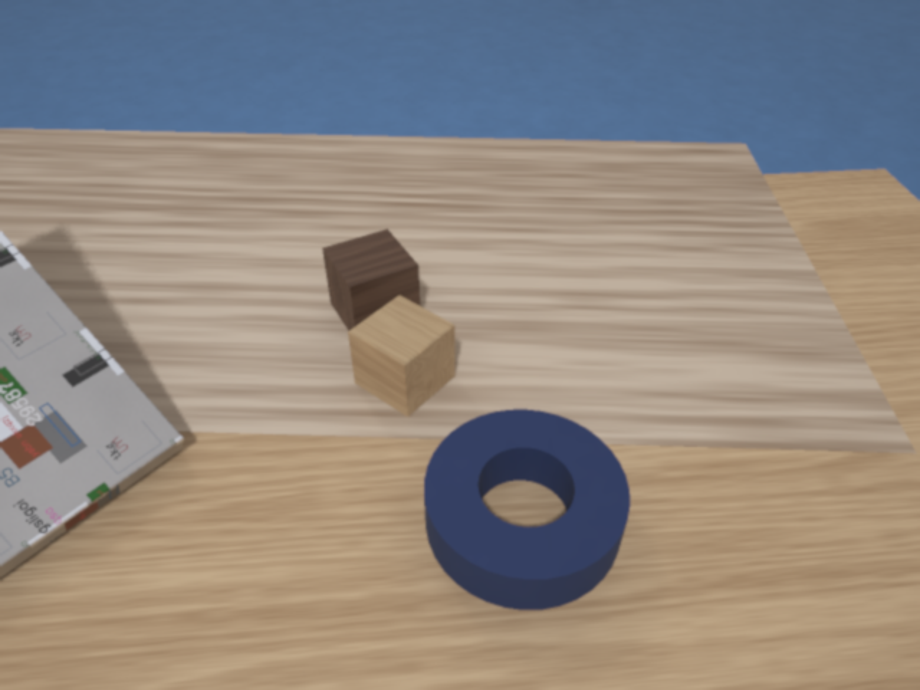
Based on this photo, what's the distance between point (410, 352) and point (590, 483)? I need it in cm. 8.1
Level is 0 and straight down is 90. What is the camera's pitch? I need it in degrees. 43
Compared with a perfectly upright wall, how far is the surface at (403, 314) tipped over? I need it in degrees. 90
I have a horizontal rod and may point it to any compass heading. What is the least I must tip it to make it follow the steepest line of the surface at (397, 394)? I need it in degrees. 90
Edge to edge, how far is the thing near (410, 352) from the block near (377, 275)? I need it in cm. 1.2
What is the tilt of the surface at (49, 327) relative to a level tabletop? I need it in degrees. 28
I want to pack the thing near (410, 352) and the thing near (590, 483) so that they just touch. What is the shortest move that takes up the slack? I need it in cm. 2.9
